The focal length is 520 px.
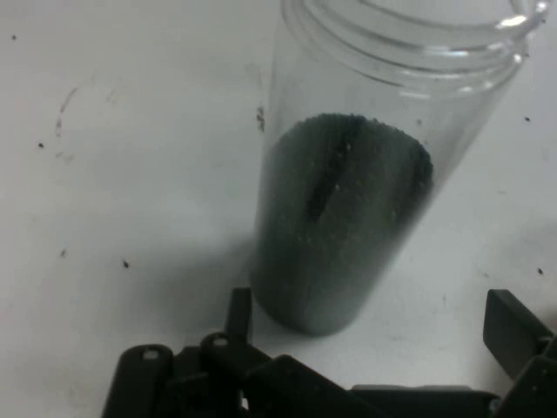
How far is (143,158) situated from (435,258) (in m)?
0.175

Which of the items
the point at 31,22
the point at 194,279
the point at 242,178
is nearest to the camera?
the point at 194,279

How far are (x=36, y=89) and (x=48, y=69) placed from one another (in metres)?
0.018

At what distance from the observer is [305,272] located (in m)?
0.210

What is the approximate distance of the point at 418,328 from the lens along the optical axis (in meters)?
0.267

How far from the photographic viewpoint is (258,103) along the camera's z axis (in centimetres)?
33.8

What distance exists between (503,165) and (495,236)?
54 mm

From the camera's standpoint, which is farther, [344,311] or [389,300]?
[389,300]

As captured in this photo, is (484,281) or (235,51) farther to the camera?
(235,51)

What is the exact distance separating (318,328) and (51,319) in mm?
126

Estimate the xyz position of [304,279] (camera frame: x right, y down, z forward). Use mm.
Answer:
(10, 29, 214)

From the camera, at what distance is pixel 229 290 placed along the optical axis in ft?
0.877

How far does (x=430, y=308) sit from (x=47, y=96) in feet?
0.839

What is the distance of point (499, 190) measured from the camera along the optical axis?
32.0cm

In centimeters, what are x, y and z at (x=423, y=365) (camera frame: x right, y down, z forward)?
(7.0, 7.6, 25.7)

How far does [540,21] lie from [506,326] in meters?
0.329

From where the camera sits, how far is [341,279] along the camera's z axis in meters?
0.211

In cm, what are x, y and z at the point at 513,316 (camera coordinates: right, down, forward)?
(6.8, 3.1, 15.5)

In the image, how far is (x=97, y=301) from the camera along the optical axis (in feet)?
0.846

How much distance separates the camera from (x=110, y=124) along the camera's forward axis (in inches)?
12.51

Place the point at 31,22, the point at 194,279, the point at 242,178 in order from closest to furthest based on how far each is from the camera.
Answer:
the point at 194,279
the point at 242,178
the point at 31,22

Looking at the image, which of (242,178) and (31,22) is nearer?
(242,178)

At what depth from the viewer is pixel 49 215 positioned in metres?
0.281
